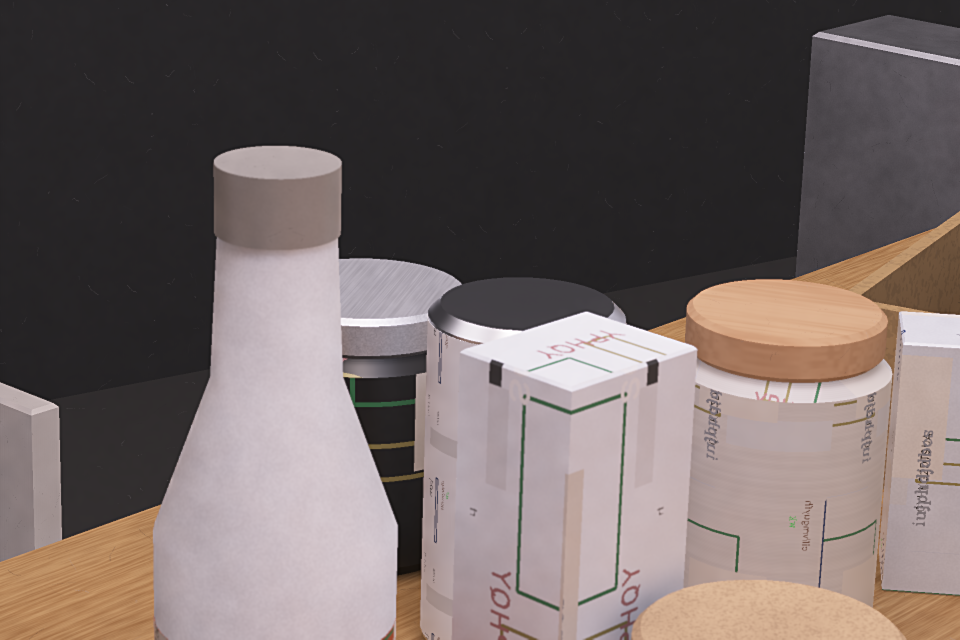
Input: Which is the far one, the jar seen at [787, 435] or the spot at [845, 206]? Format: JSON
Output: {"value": "spot at [845, 206]"}
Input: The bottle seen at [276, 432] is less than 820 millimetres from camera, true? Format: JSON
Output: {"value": true}
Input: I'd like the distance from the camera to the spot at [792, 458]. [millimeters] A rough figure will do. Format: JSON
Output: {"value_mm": 838}
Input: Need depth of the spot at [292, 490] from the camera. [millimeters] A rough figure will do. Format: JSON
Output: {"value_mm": 617}
